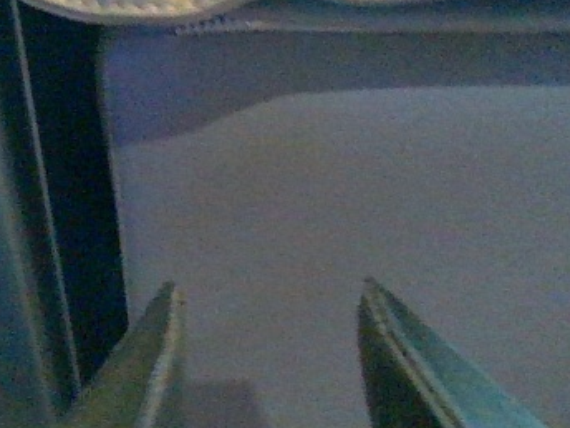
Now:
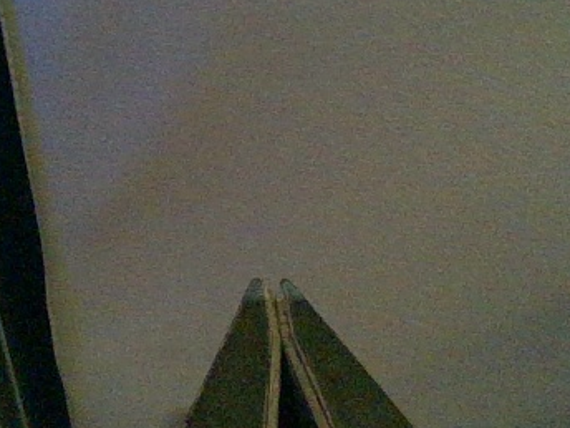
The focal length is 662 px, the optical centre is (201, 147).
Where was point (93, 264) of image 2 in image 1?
[182, 382]
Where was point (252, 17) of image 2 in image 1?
[353, 189]
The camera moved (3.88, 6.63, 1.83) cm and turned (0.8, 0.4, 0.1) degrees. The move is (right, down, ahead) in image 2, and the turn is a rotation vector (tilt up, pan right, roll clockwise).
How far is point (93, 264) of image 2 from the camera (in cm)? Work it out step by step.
In image 1: (182, 382)
Lens distortion: small
With the camera's turn undone = (182, 382) rotated by (-0.8, -0.4, -0.1) degrees = (178, 393)
Shift in y = 393 - 264 = 129 px
Pixels from centre = 393 - 147 = 246 px
Depth = (focal length * move down - pixels from centre * move ahead) / shift = (662 * 6.63 - 246 * 1.83) / 129 = (4389.06 - 450.18) / 129 = 3938.88 / 129 = 30.5 cm
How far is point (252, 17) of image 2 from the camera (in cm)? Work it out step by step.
In image 1: (353, 189)
Lens distortion: small
With the camera's turn undone = (353, 189) rotated by (-0.8, -0.4, -0.1) degrees = (348, 198)
Shift in y = 198 - 17 = 181 px
Pixels from centre = 198 - 147 = 51 px
Depth = (focal length * move down - pixels from centre * move ahead) / shift = (662 * 6.63 - 51 * 1.83) / 181 = (4389.06 - 93.33) / 181 = 4295.73 / 181 = 23.7 cm
